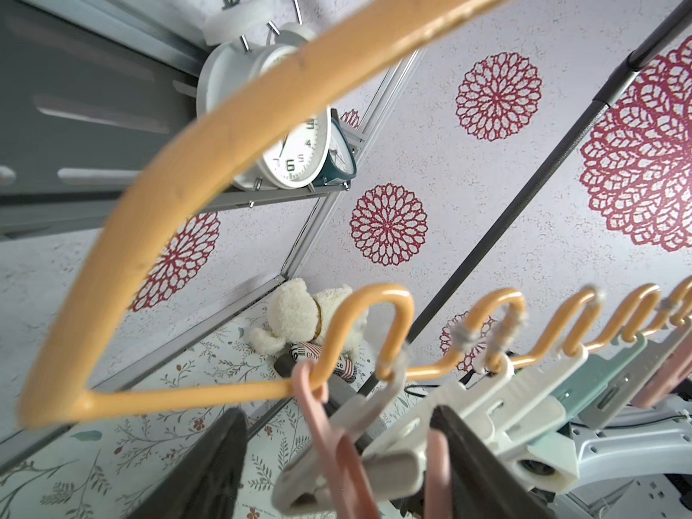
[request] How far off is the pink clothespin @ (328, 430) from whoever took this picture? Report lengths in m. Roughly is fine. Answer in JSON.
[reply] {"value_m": 0.09}
